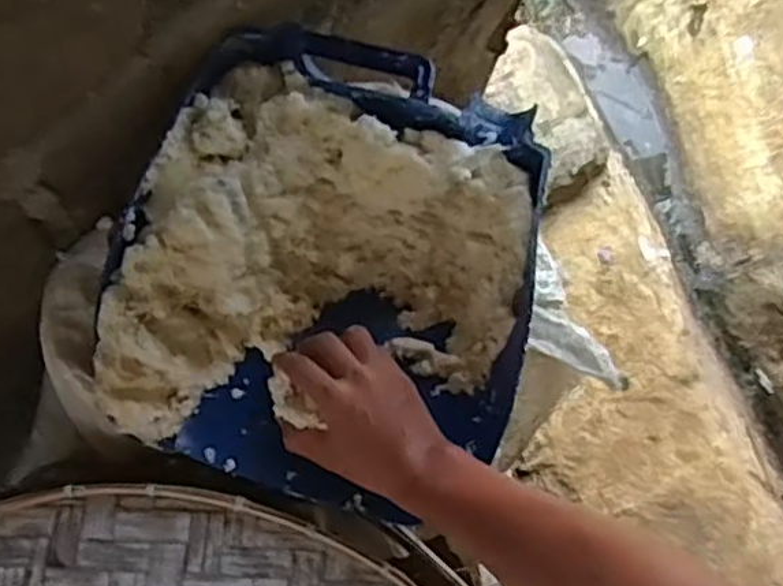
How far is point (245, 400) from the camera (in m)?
0.561
